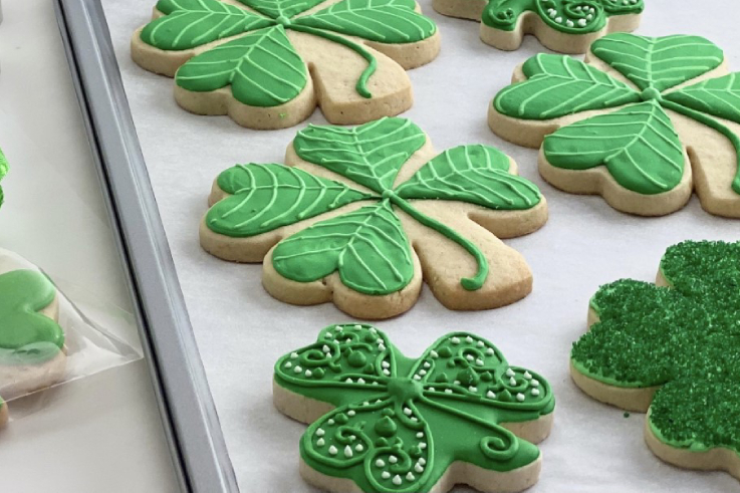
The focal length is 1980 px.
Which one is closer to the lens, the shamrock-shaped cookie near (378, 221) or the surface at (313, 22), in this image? The shamrock-shaped cookie near (378, 221)
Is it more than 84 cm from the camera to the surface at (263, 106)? No
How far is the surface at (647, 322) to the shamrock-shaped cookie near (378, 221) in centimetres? Approximately 8.8 cm
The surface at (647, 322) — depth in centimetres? Approximately 55.0 cm
